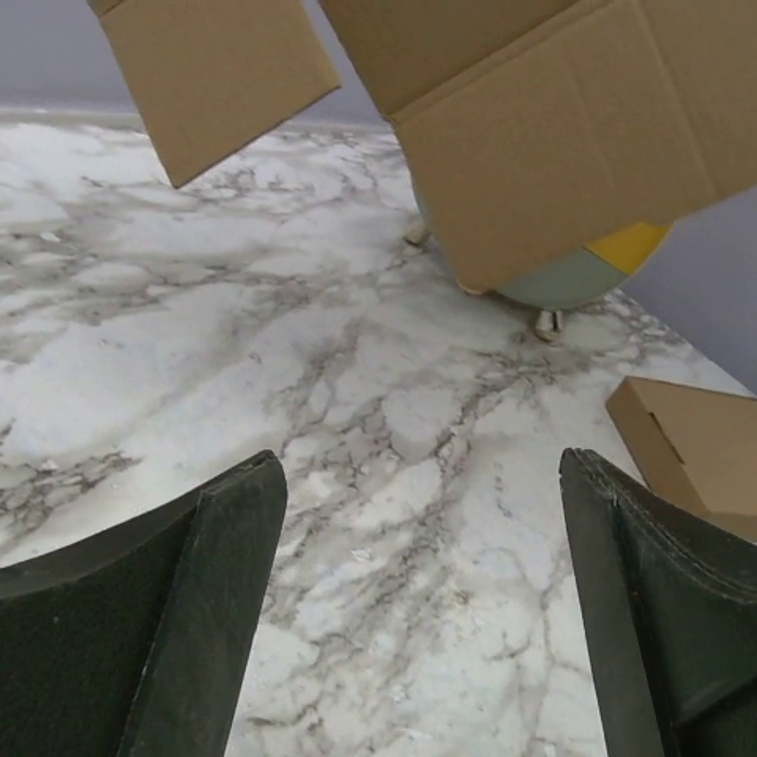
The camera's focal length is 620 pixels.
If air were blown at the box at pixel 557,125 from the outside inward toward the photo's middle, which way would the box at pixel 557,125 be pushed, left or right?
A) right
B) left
B) left
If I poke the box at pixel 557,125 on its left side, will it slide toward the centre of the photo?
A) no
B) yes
A) no
